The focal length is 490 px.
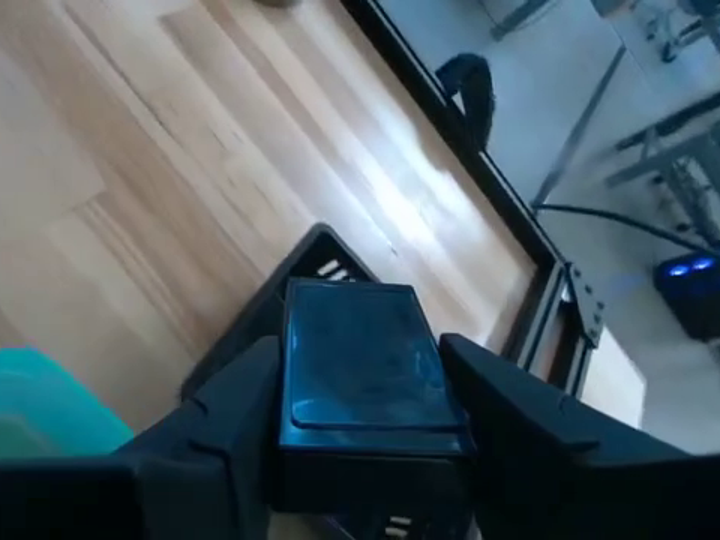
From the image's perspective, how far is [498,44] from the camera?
285.1 centimetres

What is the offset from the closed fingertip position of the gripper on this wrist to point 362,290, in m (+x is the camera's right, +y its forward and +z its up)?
(-0.002, 0.010, 0.013)

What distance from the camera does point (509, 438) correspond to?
0.07 metres

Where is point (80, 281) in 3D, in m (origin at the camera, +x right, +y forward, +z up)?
(-0.125, 0.208, -0.005)

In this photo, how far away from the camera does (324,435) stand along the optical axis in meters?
0.08

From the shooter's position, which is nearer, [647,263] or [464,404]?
[464,404]

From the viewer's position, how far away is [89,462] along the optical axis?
0.03 meters

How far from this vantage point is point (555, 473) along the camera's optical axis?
0.210ft

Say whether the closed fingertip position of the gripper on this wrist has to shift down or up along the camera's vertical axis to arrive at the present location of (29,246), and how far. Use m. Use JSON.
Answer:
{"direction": "up", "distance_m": 0.028}

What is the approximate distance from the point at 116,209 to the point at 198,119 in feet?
0.27

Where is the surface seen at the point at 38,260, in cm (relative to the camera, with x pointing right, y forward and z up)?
(-14.0, 19.9, 0.4)

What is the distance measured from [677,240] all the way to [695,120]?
2.404 feet

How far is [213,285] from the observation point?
249 mm

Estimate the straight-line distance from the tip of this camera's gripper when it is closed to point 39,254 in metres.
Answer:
0.17

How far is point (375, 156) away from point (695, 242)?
3.43 meters

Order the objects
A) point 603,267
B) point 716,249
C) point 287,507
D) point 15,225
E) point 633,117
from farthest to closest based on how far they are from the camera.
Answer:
1. point 633,117
2. point 716,249
3. point 603,267
4. point 15,225
5. point 287,507

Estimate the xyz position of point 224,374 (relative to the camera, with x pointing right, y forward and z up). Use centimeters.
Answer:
(-2.3, 8.2, -1.8)

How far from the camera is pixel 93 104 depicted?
23.9 cm

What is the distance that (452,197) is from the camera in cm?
41.8

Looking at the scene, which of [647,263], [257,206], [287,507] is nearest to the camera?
[287,507]

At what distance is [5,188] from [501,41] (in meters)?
3.15

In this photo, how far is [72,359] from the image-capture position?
19.5cm

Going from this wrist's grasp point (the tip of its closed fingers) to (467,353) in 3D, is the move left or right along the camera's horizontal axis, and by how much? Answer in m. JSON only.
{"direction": "right", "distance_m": 0.018}

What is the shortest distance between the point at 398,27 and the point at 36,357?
0.40 m

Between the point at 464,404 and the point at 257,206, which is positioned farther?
the point at 257,206

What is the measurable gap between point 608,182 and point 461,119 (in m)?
3.15

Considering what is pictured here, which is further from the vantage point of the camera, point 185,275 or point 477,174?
point 477,174
